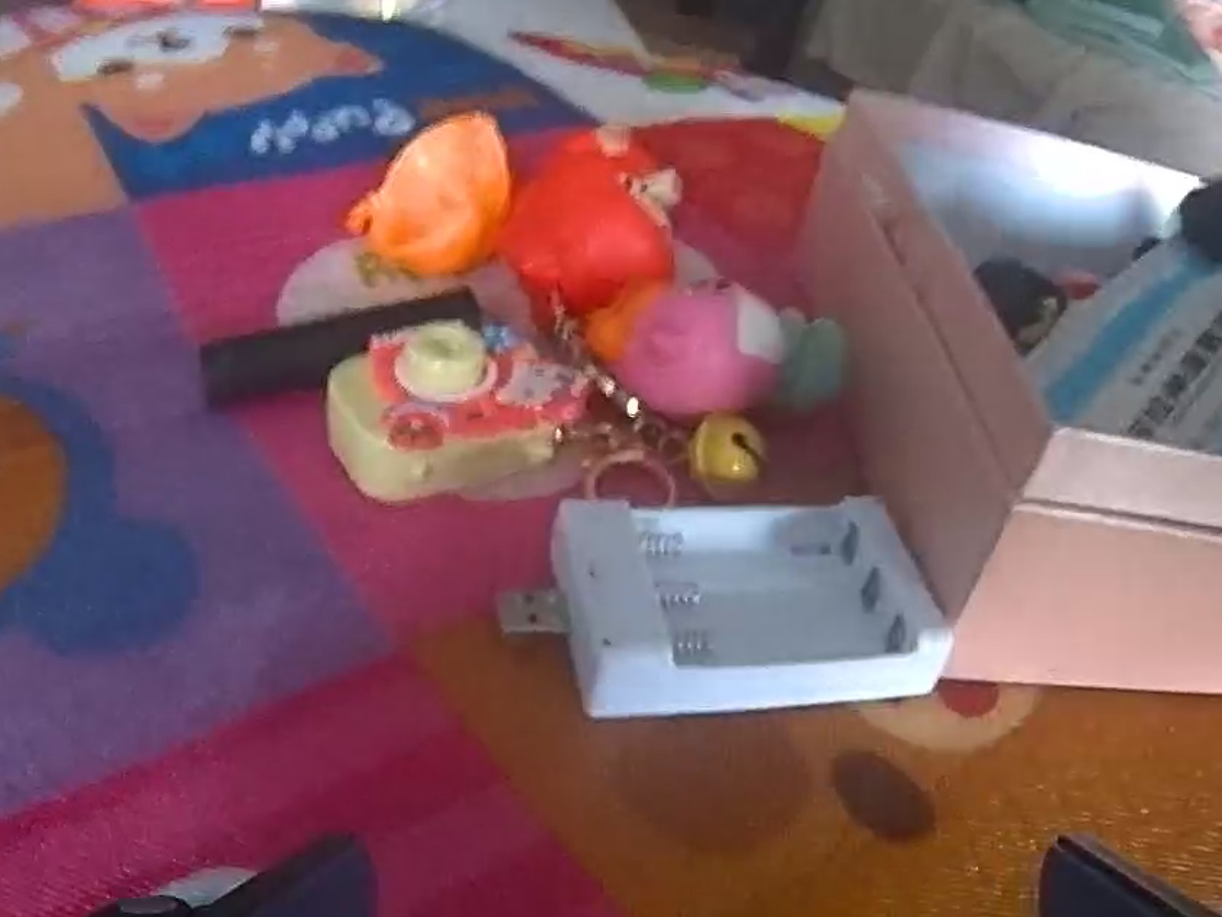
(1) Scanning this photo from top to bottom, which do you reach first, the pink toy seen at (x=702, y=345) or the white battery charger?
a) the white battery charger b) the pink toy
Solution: b
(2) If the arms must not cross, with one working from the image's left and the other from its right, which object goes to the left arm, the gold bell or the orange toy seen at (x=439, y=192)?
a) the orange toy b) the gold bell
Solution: a
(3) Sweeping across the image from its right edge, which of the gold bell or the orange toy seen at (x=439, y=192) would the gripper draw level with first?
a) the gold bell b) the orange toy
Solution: a
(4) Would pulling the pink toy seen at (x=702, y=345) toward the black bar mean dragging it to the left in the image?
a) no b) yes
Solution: b
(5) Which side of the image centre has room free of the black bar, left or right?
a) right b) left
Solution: a
